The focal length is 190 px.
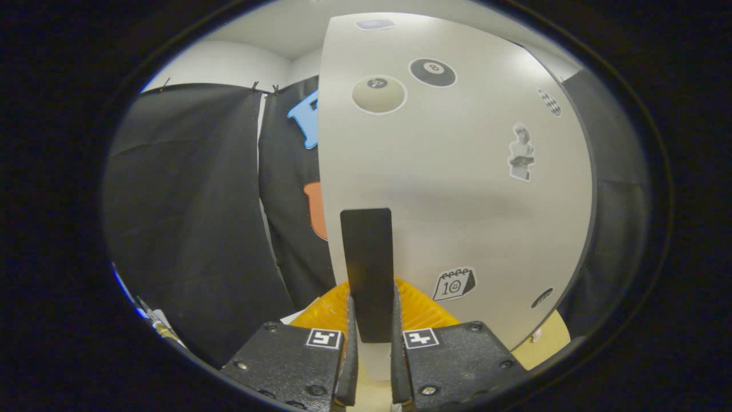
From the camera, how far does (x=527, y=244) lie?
15.5 centimetres

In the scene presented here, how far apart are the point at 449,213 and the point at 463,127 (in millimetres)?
96

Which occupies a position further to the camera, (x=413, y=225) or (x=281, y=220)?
(x=281, y=220)

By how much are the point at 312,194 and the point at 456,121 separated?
73.7cm

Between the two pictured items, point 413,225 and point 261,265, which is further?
point 261,265

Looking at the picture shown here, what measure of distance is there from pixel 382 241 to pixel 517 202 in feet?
0.490

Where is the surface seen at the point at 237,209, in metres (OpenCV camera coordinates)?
(-0.629, -0.024, 0.722)

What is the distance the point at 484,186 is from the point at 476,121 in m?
0.074

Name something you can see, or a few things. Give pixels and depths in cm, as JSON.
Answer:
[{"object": "handle", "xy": [366, 269], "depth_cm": 12.1}, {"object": "cabinet door", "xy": [457, 189], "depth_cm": 15.7}]

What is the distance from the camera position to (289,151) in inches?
31.67

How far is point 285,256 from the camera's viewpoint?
0.852m

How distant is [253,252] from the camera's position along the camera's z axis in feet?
2.513

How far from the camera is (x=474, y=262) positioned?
0.167 meters

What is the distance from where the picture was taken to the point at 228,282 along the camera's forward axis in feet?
2.130

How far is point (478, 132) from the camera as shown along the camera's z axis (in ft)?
0.468

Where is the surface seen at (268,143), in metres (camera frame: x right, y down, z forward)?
(-0.544, -0.426, 0.822)

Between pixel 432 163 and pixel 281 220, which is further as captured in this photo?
pixel 281 220

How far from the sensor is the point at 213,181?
620 mm
